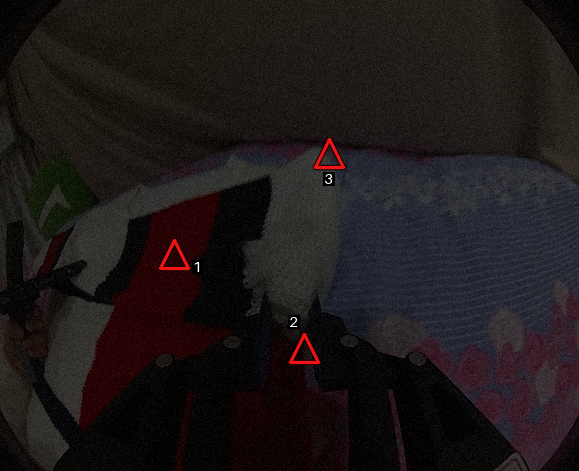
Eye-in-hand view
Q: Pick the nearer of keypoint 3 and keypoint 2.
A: Should be keypoint 2.
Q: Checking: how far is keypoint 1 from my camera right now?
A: It's roughly 19.0 cm from the lens.
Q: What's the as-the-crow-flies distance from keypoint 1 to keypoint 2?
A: It's about 14.5 cm.
